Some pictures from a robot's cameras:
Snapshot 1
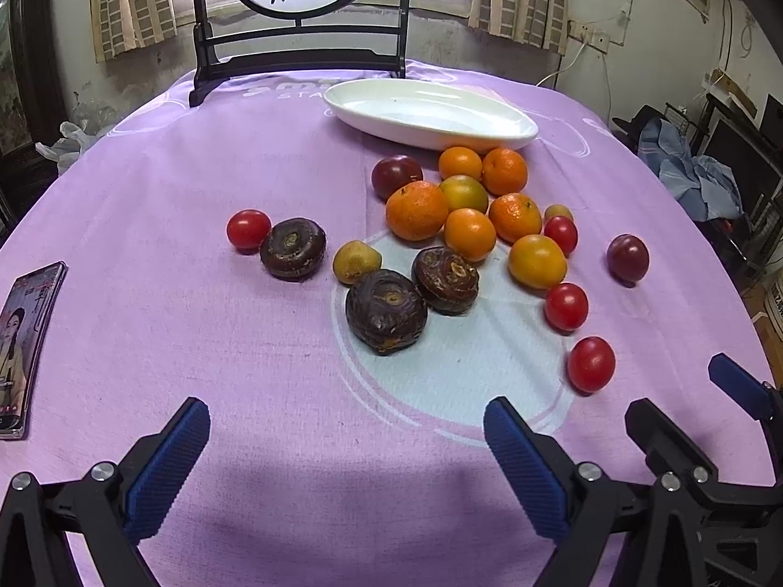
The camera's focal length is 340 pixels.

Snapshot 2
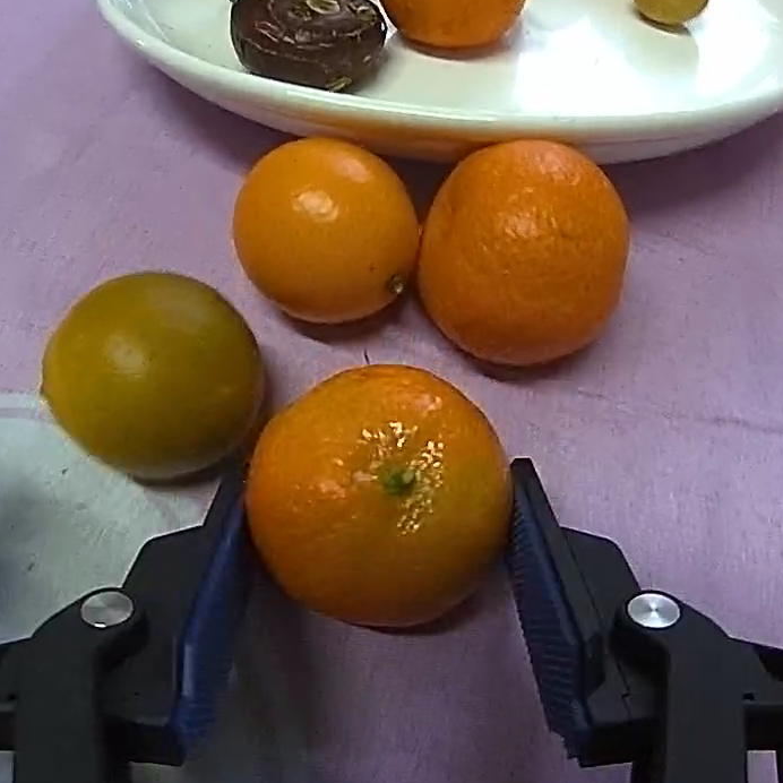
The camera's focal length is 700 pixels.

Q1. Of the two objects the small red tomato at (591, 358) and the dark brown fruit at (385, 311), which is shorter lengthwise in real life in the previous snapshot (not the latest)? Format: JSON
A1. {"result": "small red tomato"}

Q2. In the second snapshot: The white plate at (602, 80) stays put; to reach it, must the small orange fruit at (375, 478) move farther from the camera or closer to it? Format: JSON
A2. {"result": "farther"}

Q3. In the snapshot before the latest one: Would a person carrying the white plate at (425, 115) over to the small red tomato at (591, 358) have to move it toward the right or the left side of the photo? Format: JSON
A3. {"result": "right"}

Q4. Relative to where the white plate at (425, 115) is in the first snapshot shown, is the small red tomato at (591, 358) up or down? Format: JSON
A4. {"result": "down"}

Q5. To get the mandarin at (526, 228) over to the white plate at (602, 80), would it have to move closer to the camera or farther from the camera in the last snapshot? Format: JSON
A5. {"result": "farther"}

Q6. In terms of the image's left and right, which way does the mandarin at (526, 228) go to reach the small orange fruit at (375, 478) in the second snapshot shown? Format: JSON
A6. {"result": "left"}

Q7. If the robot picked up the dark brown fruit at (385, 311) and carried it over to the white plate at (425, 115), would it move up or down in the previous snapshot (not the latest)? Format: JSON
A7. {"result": "up"}

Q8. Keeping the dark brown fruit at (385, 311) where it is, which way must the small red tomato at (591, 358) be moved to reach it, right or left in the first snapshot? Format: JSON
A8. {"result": "left"}

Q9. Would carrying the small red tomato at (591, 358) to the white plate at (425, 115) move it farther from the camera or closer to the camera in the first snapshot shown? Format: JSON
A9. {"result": "farther"}

